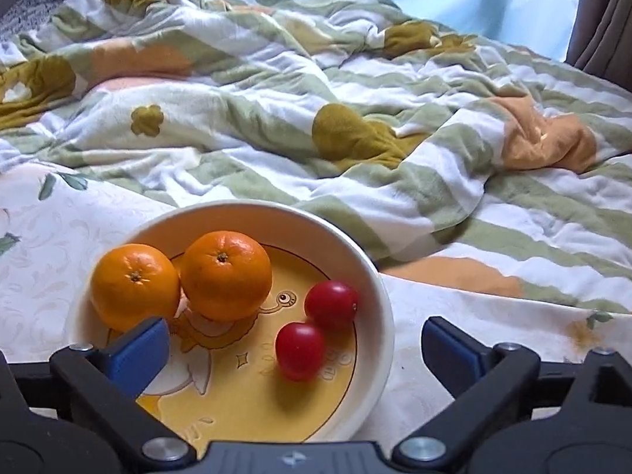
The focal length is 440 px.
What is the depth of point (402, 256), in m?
0.514
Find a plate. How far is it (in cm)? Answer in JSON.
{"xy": [222, 386], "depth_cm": 24.2}
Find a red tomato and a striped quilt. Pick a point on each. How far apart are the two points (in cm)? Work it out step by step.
Red tomato: at (301, 343), depth ~ 23.5 cm
Striped quilt: at (477, 163), depth ~ 61.0 cm
Offset in the image plane ~ 31.0 cm
Depth offset = 61.0 - 23.5 = 37.5 cm
Total distance = sqrt(offset in the image plane**2 + depth offset**2) = sqrt(31.0**2 + 37.5**2) = 48.7 cm
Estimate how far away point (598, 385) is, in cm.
6.9
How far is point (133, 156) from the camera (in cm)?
69.5
